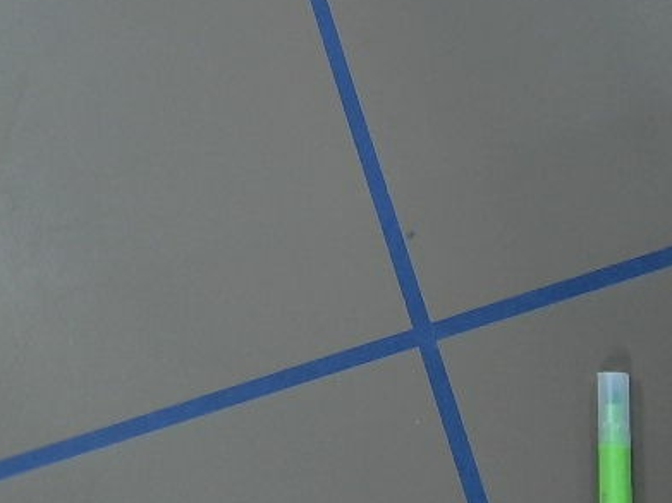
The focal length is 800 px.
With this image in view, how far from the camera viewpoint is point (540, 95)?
1.490ft

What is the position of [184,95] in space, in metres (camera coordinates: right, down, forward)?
(-0.093, -0.096, 0.489)

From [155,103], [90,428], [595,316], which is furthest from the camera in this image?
[155,103]

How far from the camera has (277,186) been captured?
467 mm

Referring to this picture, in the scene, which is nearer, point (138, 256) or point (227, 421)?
point (227, 421)

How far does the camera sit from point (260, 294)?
0.455m

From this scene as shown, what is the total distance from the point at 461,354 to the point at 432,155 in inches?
4.51

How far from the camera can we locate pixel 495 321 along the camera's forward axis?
431 millimetres

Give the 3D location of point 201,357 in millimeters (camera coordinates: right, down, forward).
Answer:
(-74, 59, 453)

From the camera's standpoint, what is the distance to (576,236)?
0.434 m

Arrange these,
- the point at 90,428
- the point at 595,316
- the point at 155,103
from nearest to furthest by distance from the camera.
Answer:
the point at 595,316 < the point at 90,428 < the point at 155,103

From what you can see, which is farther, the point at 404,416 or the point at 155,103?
the point at 155,103

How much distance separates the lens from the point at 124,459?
447 millimetres

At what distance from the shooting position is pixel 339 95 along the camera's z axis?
474mm

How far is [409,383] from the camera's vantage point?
43.2cm

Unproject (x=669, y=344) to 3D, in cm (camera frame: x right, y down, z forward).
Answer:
(17.5, 4.9, 41.5)

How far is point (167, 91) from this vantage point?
49.1 centimetres

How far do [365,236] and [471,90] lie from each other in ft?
0.352

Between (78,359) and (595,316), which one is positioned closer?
(595,316)

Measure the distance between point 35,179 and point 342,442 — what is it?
24.4 centimetres

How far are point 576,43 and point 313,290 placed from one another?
8.32 inches

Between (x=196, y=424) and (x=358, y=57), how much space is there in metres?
0.232

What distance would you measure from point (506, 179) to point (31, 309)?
28.4cm
